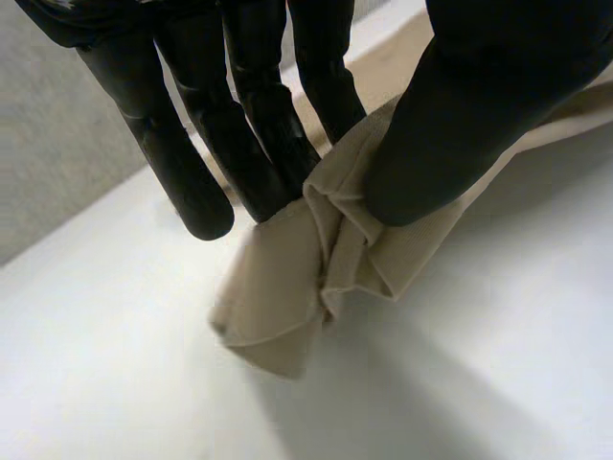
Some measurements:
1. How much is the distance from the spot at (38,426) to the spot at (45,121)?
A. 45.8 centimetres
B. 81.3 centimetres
A
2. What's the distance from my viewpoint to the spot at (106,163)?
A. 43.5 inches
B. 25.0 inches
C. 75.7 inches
B
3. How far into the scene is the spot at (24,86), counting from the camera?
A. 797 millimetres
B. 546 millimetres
B
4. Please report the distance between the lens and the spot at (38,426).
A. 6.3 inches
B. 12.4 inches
B
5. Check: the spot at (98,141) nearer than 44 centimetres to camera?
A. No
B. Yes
A
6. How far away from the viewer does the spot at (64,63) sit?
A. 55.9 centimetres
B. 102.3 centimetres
A
